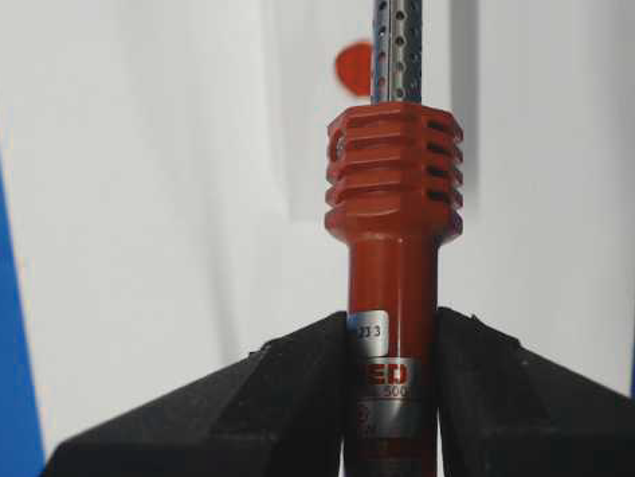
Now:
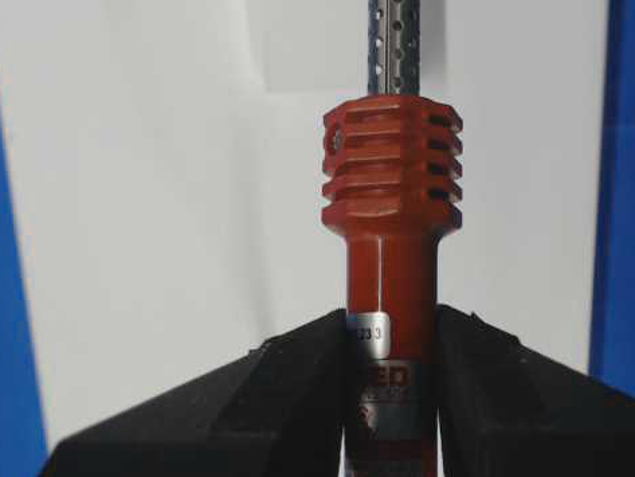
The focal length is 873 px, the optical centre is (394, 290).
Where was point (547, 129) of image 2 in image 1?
[582, 246]
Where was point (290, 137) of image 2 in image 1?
[315, 256]
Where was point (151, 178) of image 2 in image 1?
[169, 297]
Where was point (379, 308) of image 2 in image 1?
moved
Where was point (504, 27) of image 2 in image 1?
[538, 143]
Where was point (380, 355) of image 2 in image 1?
moved
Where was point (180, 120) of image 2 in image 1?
[201, 239]
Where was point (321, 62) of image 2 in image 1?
hidden
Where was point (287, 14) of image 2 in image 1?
[314, 136]
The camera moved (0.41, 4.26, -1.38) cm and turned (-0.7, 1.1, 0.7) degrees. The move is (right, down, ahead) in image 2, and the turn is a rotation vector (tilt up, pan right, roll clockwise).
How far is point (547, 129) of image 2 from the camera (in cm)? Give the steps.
Same point in image 1: (582, 246)
Lens distortion: small
Without the rotation = (582, 246) rotated by (0.7, -1.1, -0.7) degrees = (564, 233)
Disparity in y = 233 − 129 = 104 px
Pixels from centre = 233 − 290 = -57 px
Depth = (focal length × move down − pixels from centre × move ahead) ÷ disparity = (873 × 4.26 − (-57) × (-1.38)) ÷ 104 = (3718.98 − 78.66) ÷ 104 = 3640.32 ÷ 104 = 35.0 cm
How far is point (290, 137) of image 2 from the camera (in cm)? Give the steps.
Same point in image 1: (315, 256)
Lens distortion: small
Without the rotation = (315, 256) rotated by (0.7, -1.1, -0.7) degrees = (298, 246)
Disparity in y = 246 − 137 = 109 px
Pixels from centre = 246 − 290 = -44 px
Depth = (focal length × move down − pixels from centre × move ahead) ÷ disparity = (873 × 4.26 − (-44) × (-1.38)) ÷ 109 = (3718.98 − 60.72) ÷ 109 = 3658.26 ÷ 109 = 33.6 cm
